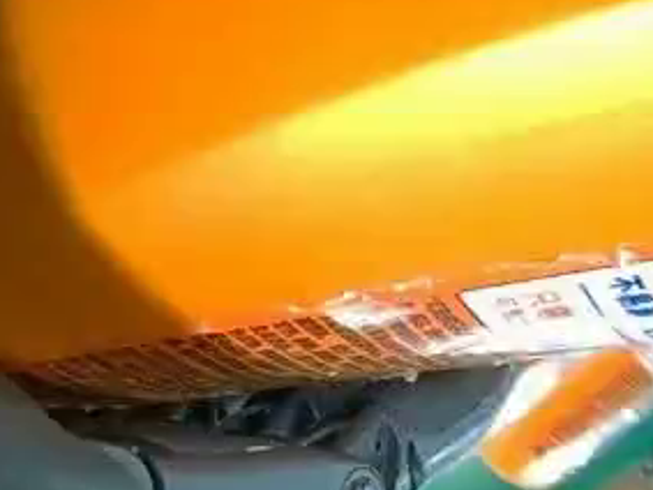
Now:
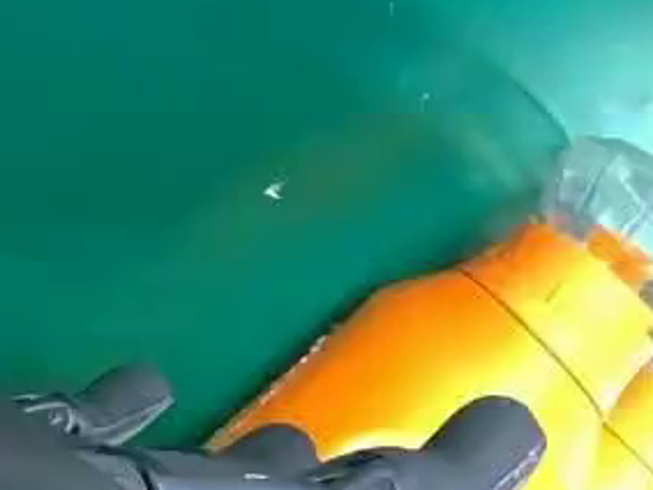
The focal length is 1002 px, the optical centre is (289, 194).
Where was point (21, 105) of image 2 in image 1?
out of view
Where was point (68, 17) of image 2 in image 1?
out of view
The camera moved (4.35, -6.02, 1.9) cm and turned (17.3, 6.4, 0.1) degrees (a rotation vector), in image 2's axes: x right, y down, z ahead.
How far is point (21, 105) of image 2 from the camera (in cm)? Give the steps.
Same point in image 1: out of view, so can't triangulate
Depth ≈ 19.3 cm
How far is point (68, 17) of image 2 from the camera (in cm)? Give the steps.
Same point in image 1: out of view, so can't triangulate
Depth ≈ 18.8 cm
